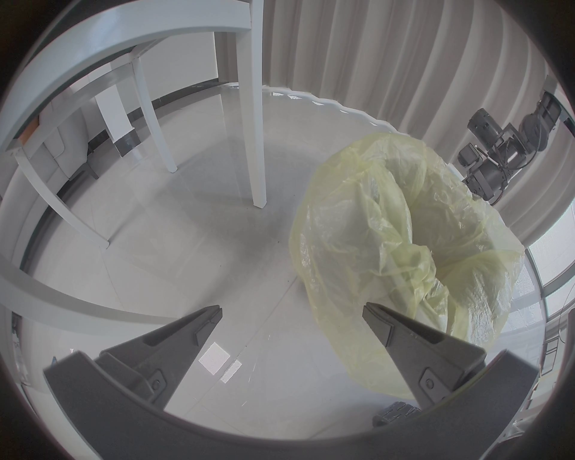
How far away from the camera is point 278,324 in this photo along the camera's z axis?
0.267 meters

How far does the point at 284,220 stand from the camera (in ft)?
1.275

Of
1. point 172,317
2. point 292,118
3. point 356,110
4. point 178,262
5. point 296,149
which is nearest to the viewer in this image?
point 172,317

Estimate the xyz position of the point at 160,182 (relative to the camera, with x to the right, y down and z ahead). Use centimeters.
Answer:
(-44.4, -17.0, 43.4)

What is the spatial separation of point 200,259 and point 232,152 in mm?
414

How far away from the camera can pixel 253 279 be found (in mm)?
308

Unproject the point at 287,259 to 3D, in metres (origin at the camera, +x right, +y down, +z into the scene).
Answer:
(0.003, 0.063, 0.339)

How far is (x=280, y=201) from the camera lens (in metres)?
0.419

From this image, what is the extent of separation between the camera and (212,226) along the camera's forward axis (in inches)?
14.29

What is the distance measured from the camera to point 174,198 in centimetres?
40.2

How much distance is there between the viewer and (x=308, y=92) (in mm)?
1002

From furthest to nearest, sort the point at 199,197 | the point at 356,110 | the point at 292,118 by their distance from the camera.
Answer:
the point at 356,110 > the point at 292,118 > the point at 199,197

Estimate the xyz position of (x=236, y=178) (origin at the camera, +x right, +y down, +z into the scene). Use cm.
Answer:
(-15.7, -16.2, 45.4)

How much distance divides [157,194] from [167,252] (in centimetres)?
23.2

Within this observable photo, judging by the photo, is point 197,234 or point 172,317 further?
point 197,234

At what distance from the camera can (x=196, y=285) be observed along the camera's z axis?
0.288m

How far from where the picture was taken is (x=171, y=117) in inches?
30.11

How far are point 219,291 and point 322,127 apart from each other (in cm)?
84.2

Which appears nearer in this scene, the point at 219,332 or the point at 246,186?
the point at 219,332

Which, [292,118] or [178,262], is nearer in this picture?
[178,262]

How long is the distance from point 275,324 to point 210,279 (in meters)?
0.160

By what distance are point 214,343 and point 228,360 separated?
41mm

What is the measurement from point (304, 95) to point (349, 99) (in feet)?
1.272
